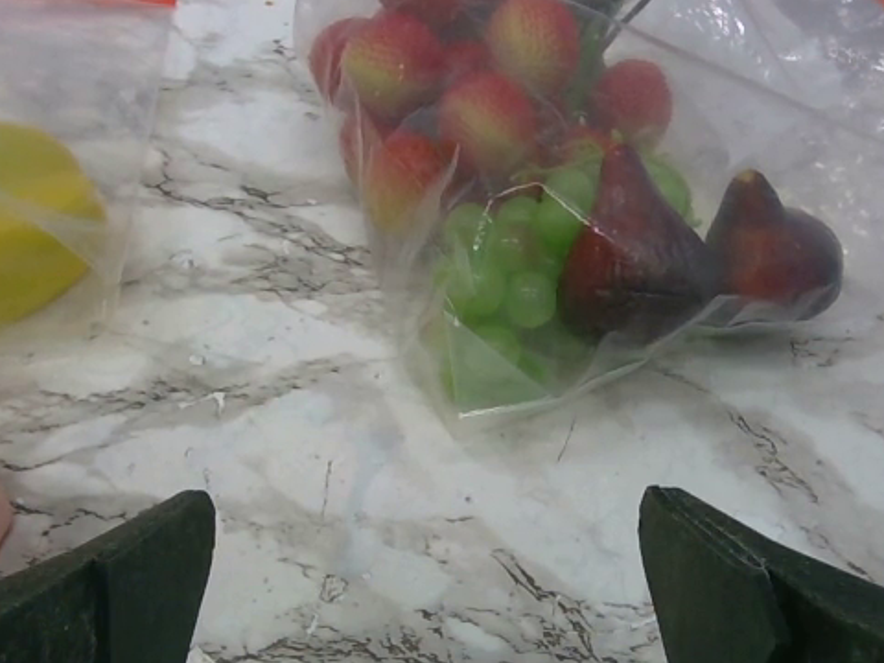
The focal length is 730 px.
- Toward which side of the photo does the fruit bag at pixel x=10, y=94 have to be moved to sit in line with the gripper?
- Right.
- Looking at this image, if the gripper moves 390 millimetres forward, will the fingertips stop short of the fruit bag at pixel x=10, y=94? Answer yes or no.
- No.
